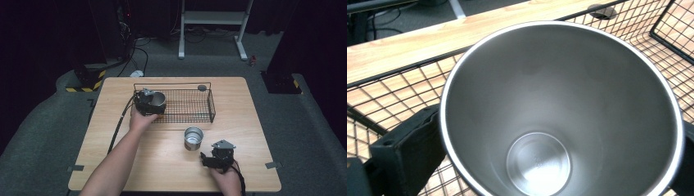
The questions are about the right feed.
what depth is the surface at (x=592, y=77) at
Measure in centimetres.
9.8 cm.

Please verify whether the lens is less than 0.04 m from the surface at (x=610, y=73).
No.

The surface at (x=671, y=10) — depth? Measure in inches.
12.1 in.

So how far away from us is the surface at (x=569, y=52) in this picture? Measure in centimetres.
9.4 cm.

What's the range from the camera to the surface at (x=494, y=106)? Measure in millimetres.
90 mm.

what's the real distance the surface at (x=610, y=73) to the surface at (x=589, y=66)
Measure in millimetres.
12 mm.

